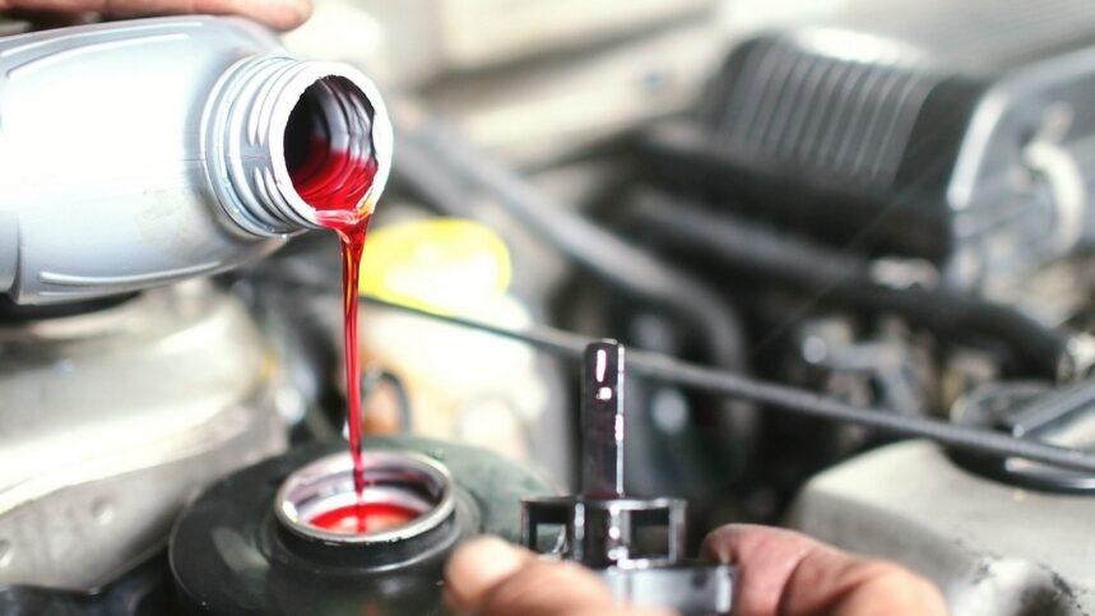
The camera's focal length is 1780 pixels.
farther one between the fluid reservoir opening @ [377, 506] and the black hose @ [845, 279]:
black hose
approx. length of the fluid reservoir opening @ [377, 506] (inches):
1.6
